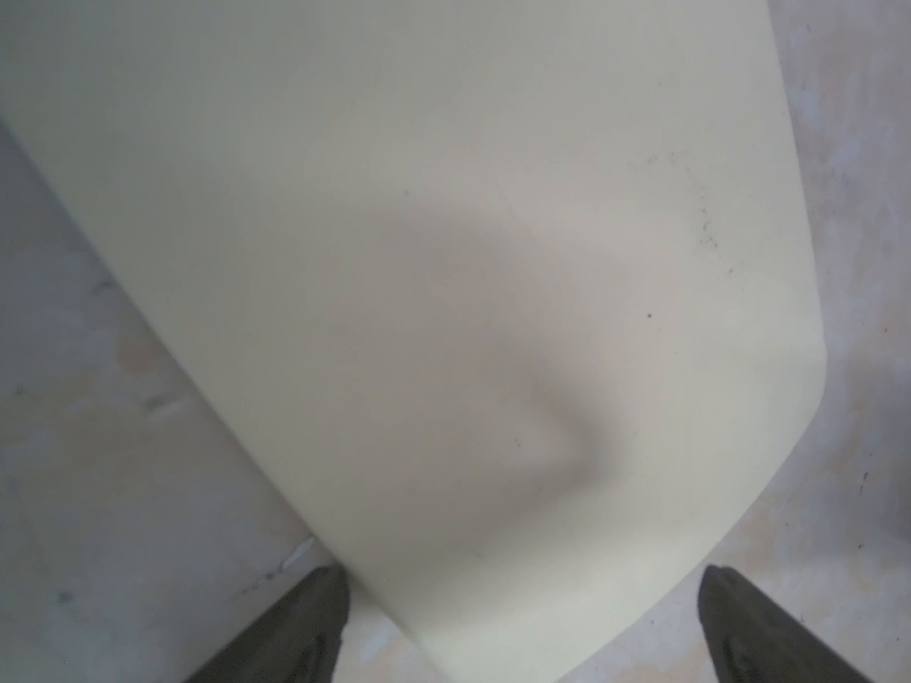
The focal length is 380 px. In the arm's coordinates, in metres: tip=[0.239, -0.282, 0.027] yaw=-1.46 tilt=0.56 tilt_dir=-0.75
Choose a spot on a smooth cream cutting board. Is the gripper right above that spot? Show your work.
Smooth cream cutting board: pixel (450, 229)
Where the gripper would land: (488, 543)
Error right in the image: about -0.009 m
Error up in the image: about 0.078 m
Image right, in the arm's axes = (cos(yaw), sin(yaw)) = (cos(-1.46), sin(-1.46)) = (0.111, -0.994)
Image up, in the arm's axes = (-sin(yaw), cos(yaw)) = (0.994, 0.111)
Move = error right * image right + error up * image up = -0.009 * (0.111, -0.994) + 0.078 * (0.994, 0.111) = (0.077, 0.018) m
Goal = tip + move = (0.239, -0.282) + (0.077, 0.018) = (0.316, -0.264) m
Length of the move = sqrt(0.077^2 + 0.018^2) = 0.079 m
Lined up (within 0.02 m)? 0.079 >= 0.02, so no
